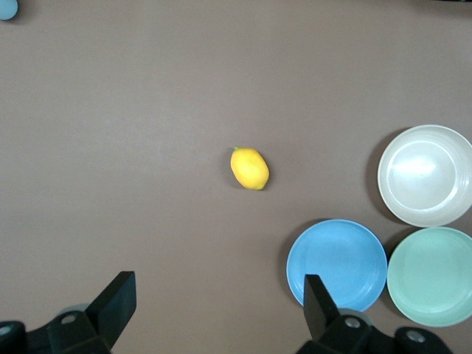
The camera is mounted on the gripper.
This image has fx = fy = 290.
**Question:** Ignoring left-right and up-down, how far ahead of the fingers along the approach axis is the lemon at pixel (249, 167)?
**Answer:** About 0.361 metres.

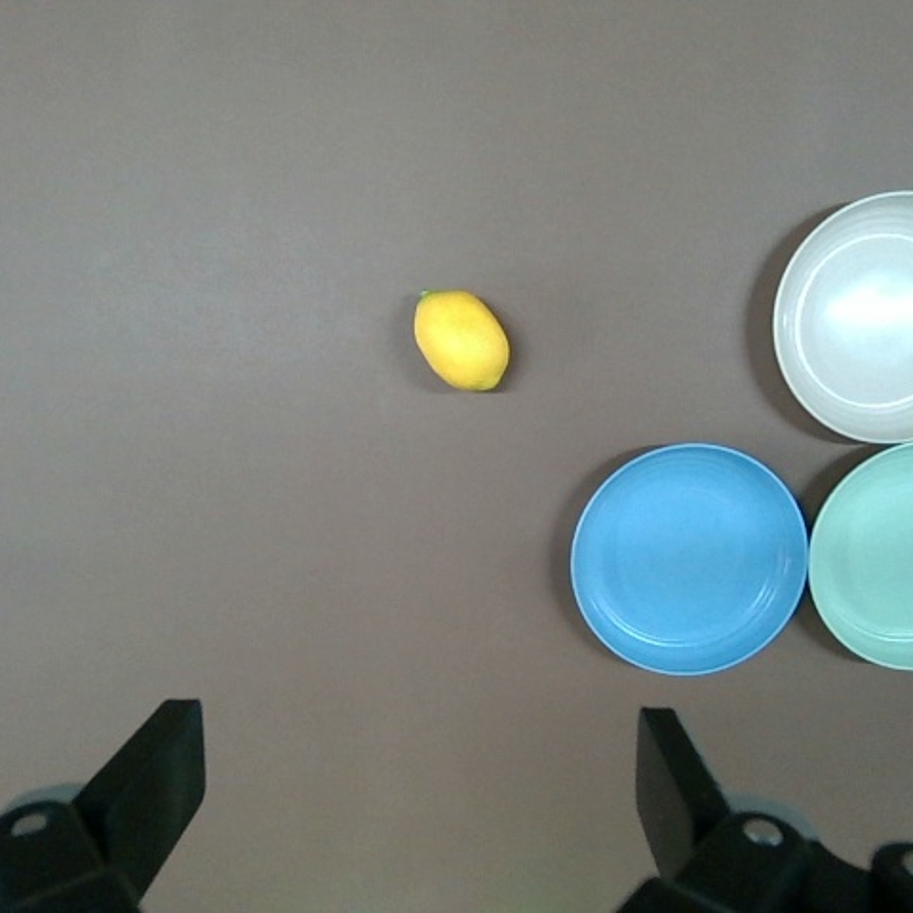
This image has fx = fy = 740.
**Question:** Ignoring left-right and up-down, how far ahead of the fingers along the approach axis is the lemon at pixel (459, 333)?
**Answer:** About 0.401 metres.

